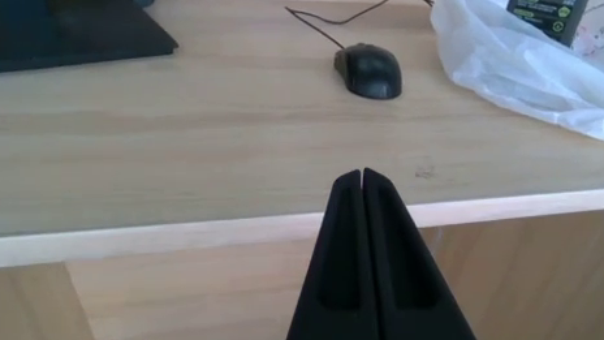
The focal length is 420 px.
[request] In a photo editor, should I drag the dark pump bottle located at column 551, row 5 right or left to bring it horizontally closer to the black mouse located at column 370, row 69?
[reply] left
[request] In a 1x2 grid whose cells are indexed by decreasing x, which cell contains the translucent white shopping bag located at column 592, row 64, column 0 or column 1?
[reply] column 0
[request] Would a robot be mistaken if it reported that the black mouse located at column 370, row 69 appears right of the dark pump bottle located at column 551, row 5 in the camera image?
[reply] yes
[request] Is the translucent white shopping bag located at column 592, row 64 more or less of a hazard to an arm working on the right side of the view than to one on the left?
[reply] more
